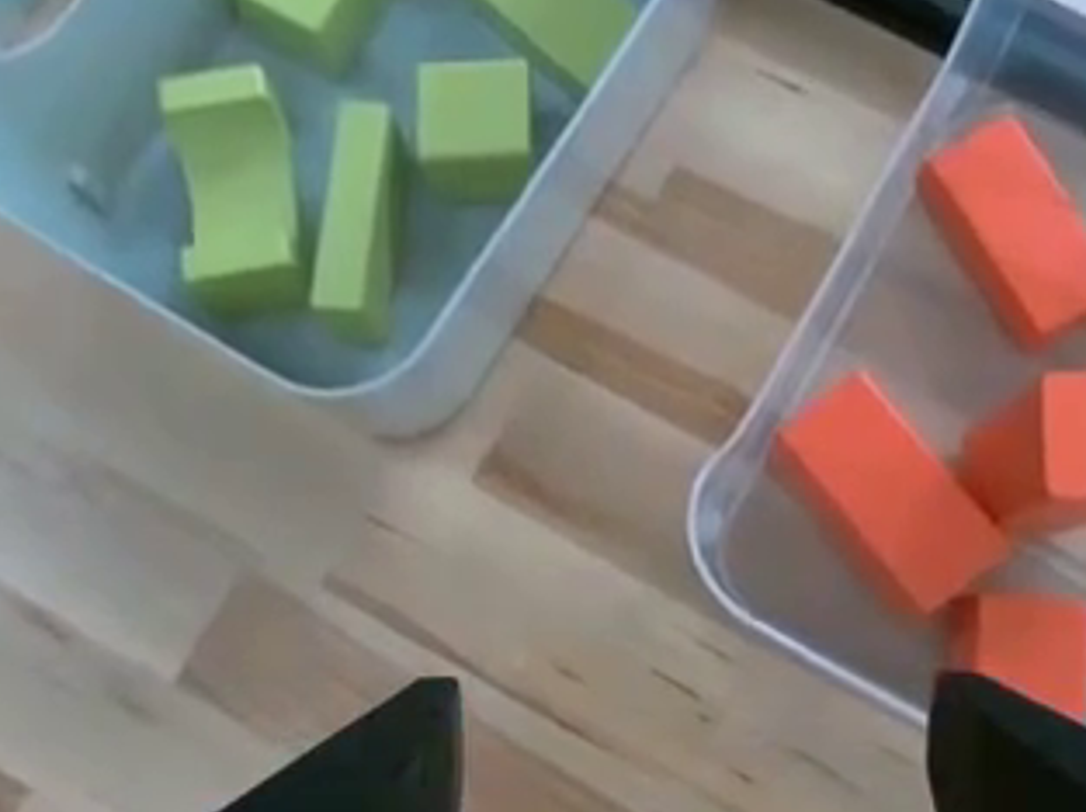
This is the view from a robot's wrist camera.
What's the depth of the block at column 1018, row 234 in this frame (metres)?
0.314 metres.
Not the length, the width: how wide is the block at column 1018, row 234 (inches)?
1.3 inches.
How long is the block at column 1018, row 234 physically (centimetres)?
6.2 centimetres.
